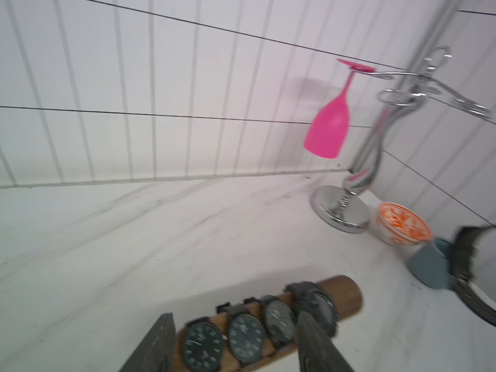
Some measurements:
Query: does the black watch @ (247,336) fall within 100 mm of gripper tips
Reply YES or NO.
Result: NO
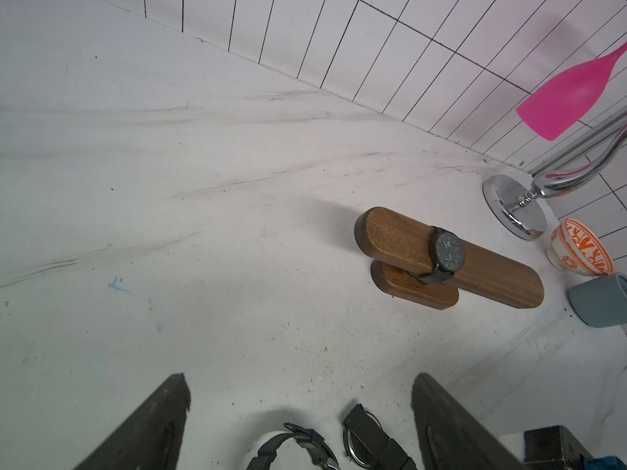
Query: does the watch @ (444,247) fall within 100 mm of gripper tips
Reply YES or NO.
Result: NO
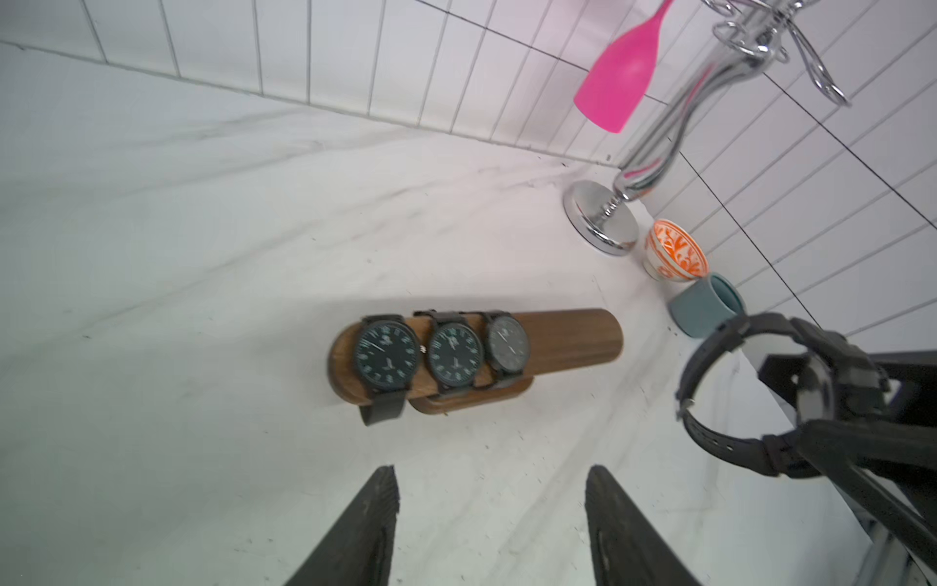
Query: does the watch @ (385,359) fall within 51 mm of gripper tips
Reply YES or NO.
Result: NO
